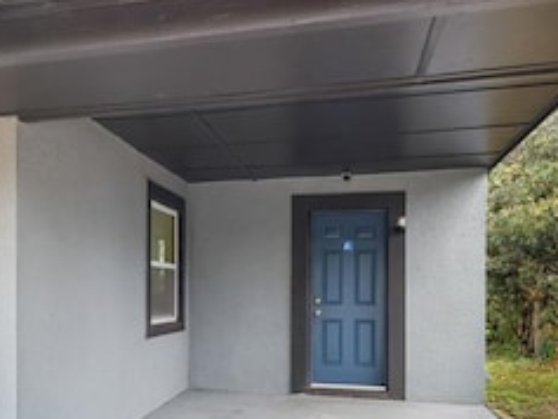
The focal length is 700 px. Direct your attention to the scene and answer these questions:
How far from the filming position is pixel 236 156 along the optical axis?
23.1 feet

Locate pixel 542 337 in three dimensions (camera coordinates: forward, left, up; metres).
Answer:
(12.33, -4.07, -2.13)

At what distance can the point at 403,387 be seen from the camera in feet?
26.7

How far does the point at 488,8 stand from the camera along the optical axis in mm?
2652

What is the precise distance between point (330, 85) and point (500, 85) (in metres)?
1.03

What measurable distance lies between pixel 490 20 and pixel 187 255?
5.74 meters

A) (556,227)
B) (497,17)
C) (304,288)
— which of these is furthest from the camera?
(556,227)

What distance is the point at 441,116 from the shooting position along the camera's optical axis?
550 centimetres

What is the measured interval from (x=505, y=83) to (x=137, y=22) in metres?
2.26

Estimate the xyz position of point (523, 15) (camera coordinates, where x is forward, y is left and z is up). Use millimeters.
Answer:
(3061, -872, 706)

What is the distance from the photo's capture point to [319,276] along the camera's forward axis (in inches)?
338

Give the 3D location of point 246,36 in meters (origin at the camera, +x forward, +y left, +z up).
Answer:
(2.75, 0.15, 0.63)

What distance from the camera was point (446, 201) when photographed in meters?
8.32

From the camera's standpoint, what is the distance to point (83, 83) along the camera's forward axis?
141 inches

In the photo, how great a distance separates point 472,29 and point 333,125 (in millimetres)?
2688

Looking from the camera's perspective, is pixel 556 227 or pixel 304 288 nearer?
pixel 304 288

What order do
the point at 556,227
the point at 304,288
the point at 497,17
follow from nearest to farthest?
the point at 497,17 → the point at 304,288 → the point at 556,227

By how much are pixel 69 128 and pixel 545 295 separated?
9399 millimetres

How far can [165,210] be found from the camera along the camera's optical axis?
7.63 meters

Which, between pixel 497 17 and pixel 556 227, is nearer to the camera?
pixel 497 17

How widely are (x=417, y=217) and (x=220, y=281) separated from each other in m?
2.29

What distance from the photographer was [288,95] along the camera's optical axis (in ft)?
13.1
